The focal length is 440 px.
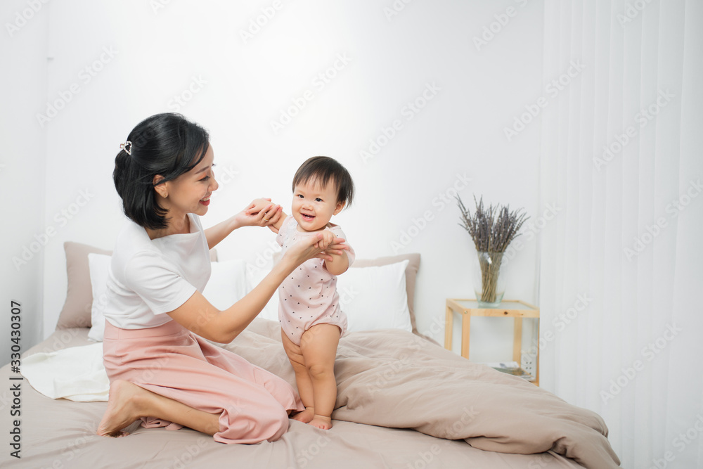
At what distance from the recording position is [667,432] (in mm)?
1621

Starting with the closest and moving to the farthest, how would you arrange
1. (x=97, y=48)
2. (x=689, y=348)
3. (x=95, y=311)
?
1. (x=689, y=348)
2. (x=95, y=311)
3. (x=97, y=48)

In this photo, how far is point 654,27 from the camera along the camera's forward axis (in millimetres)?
1743

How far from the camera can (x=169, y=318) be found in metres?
1.36

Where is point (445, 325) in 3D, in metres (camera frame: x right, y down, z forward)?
(0.61, 0.60, 2.88)

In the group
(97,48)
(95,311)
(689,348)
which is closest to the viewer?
(689,348)

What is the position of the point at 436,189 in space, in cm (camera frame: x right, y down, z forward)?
(55, -29, 285)

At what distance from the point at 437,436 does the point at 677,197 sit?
126 cm

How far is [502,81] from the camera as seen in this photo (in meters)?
2.87

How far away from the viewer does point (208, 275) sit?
1486 millimetres

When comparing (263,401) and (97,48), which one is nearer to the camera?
(263,401)

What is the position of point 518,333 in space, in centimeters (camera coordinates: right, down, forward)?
(109, 65, 287)

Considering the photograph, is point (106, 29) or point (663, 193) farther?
point (106, 29)

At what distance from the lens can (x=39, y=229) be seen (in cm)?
261

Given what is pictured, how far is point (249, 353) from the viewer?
176 centimetres

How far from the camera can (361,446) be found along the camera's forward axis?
1146 mm

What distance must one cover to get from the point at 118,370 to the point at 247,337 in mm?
727

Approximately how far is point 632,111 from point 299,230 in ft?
4.90

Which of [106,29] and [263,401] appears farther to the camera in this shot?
[106,29]

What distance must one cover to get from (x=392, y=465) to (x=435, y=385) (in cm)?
35

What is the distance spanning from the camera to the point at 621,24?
193 cm

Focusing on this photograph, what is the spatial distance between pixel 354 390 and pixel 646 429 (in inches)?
49.3

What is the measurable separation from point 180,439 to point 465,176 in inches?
89.4
